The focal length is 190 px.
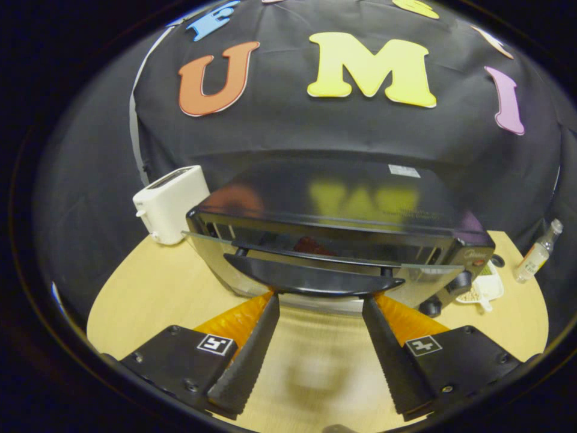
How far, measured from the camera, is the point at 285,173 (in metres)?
0.277

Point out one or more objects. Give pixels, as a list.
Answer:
- oven door [325,270]

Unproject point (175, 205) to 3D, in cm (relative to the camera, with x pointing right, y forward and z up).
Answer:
(-28.5, 42.2, 3.0)

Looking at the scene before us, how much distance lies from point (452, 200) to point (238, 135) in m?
0.551

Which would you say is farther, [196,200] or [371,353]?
[196,200]

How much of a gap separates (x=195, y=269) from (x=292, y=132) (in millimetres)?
450

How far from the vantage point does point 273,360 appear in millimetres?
196

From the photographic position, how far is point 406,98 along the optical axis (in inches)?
13.56

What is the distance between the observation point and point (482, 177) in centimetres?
35.7

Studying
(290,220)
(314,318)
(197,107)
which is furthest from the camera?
(197,107)

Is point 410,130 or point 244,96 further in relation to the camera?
point 244,96

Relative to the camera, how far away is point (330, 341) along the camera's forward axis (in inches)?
8.48

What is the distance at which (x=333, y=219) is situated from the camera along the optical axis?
15.8 cm

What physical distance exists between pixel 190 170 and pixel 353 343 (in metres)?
0.568

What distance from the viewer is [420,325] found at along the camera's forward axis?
0.236ft

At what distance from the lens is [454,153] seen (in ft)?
1.195

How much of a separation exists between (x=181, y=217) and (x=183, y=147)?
32.0 centimetres

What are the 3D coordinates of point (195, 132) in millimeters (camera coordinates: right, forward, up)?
(-324, 530, 313)
